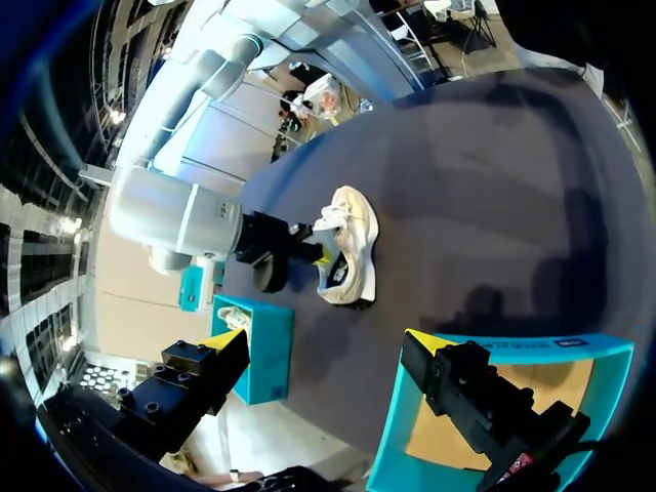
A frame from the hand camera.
what is distance between pixel (250, 112) and pixel (159, 362)
I need it in centimetres. Leave out the unit.
=> 336.6
Depth to pixel (402, 422), please. I need it in centimetres. Leave out the unit.
=> 25.8
From the camera, how far is pixel (159, 362)? I need it in centimetres. Leave out the unit.
=> 178.0
